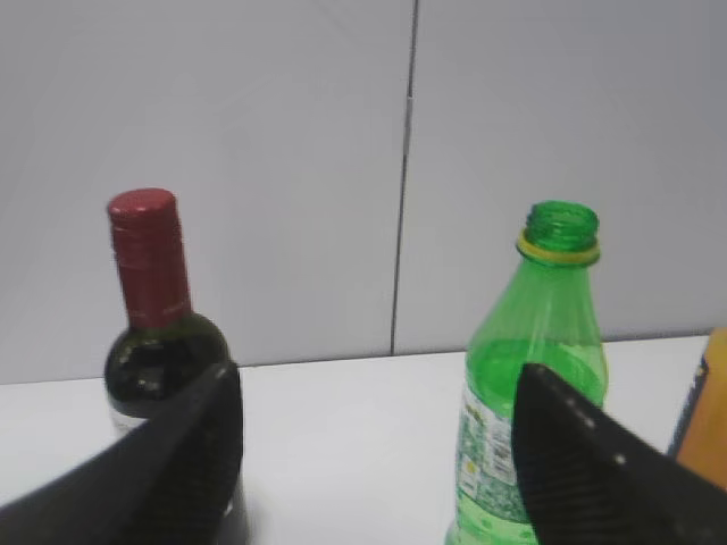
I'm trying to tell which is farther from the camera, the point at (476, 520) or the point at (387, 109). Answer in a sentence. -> Depth comparison of the point at (476, 520) and the point at (387, 109): the farther is the point at (387, 109).
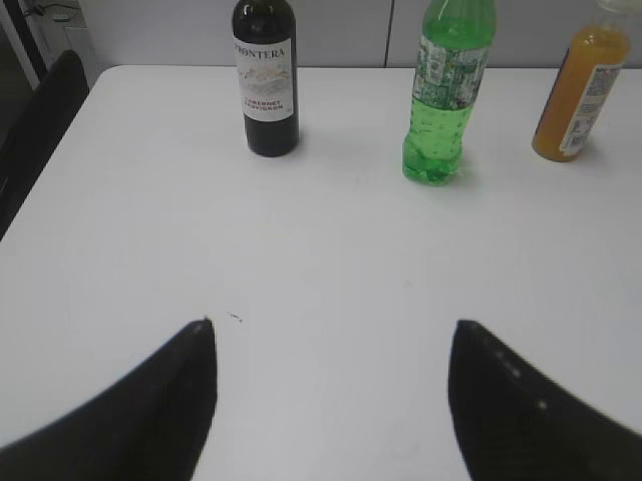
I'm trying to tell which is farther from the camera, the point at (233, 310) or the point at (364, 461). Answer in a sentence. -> Depth comparison of the point at (233, 310) and the point at (364, 461): the farther is the point at (233, 310).
